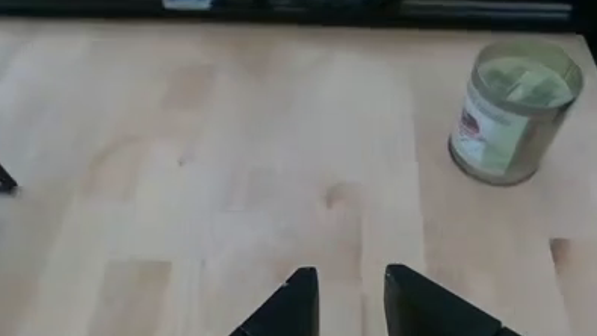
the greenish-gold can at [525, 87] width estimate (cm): 7
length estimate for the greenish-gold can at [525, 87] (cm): 11
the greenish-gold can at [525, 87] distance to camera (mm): 353
